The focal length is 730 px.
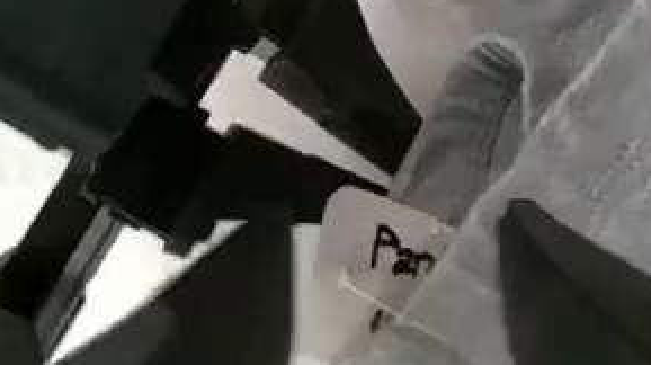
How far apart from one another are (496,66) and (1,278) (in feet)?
0.374

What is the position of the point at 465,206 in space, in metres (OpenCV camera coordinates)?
(0.031, 0.005, 0.165)

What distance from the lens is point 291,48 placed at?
15.0 cm

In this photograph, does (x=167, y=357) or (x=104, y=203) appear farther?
(x=104, y=203)

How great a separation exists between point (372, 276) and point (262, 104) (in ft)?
0.398

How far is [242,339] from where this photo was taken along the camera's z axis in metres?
0.084

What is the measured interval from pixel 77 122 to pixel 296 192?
6.8cm

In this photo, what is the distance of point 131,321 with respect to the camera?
6.8 centimetres

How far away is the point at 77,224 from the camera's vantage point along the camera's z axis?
0.145 metres

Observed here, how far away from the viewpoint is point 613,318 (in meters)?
0.084

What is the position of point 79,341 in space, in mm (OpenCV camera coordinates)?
(-21, 14, 65)

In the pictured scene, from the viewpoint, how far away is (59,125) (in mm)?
95

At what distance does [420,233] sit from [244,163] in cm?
3.9

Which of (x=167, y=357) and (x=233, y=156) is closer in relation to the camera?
(x=167, y=357)

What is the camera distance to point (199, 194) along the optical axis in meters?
0.149

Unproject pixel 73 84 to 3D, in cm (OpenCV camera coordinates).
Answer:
(-3.3, -1.3, 9.3)

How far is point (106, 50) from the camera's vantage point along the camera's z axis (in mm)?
94

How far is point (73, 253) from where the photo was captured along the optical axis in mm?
145

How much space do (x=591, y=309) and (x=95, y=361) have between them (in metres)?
0.058

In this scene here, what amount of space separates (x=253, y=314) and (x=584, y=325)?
4.1 centimetres
